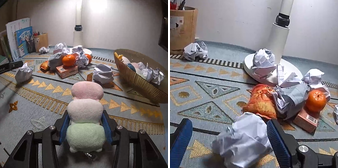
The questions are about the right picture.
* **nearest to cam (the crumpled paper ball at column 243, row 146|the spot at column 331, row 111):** the crumpled paper ball at column 243, row 146
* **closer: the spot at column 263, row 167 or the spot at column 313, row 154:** the spot at column 313, row 154
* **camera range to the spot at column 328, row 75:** 456 millimetres
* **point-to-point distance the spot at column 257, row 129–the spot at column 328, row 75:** 438 millimetres
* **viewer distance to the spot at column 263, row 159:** 158 millimetres
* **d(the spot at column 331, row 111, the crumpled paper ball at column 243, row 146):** 263 millimetres
